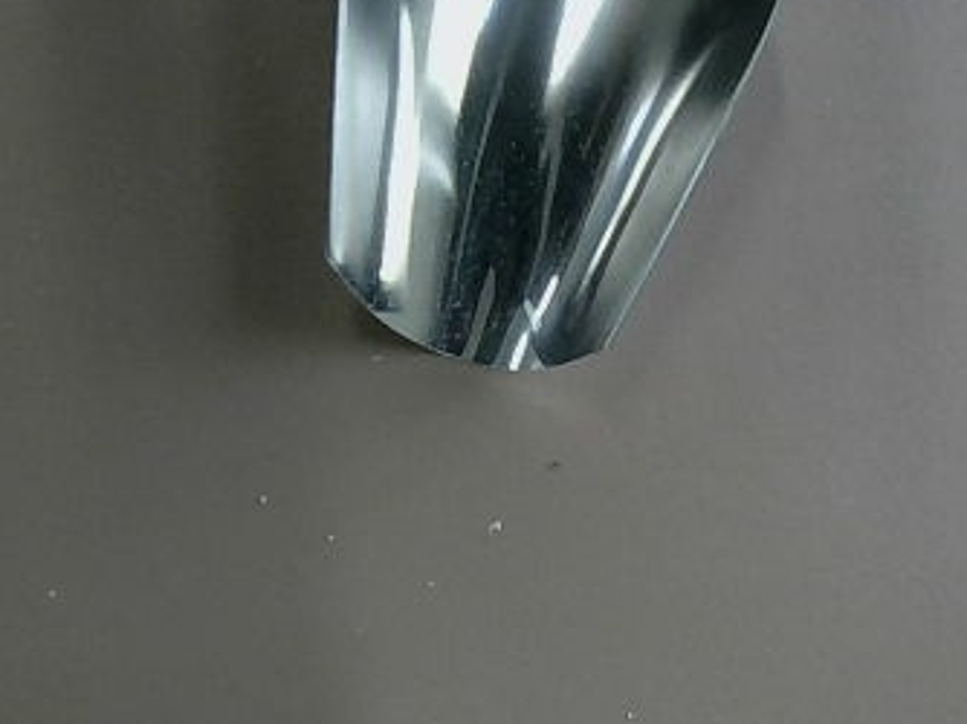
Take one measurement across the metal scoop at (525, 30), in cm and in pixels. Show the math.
Physical size ~ 9.4 cm
Edges: (337, 16), (756, 49)
Size in the image = sqrt((756 - 337)**2 + (49 - 16)**2) = 420 px
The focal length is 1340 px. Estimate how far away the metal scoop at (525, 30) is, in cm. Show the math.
Depth = focal length * physical size / size in the image = 1340 * 9.4 / 420 = 30.0 cm
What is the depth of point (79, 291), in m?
0.322
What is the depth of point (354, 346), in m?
0.327
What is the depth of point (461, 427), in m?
0.328
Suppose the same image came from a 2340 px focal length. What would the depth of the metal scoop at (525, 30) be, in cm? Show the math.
Depth = focal length * physical size / size in the image = 2340 * 9.4 / 420 = 52.4 cm
